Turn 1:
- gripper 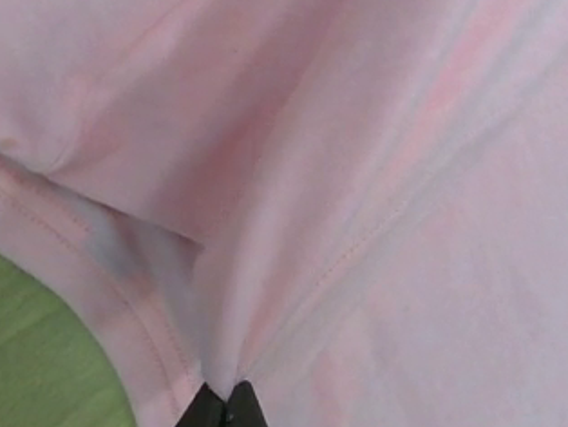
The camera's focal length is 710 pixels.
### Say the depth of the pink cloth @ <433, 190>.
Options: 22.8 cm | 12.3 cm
22.8 cm

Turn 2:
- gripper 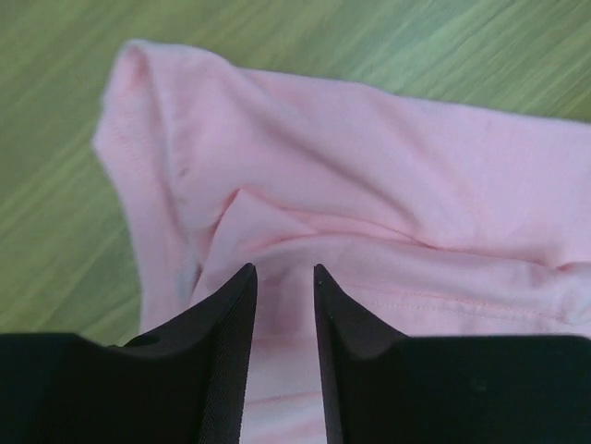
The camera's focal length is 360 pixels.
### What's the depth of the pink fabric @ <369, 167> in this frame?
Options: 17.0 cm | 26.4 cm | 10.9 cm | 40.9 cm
17.0 cm

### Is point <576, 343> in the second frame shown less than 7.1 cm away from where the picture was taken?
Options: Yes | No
Yes

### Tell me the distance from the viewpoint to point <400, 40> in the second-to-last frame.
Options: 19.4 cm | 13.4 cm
19.4 cm

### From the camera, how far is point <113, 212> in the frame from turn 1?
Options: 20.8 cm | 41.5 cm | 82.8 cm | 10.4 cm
20.8 cm

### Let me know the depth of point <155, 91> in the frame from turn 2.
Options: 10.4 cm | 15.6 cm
15.6 cm

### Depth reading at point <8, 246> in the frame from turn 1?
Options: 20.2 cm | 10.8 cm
20.2 cm

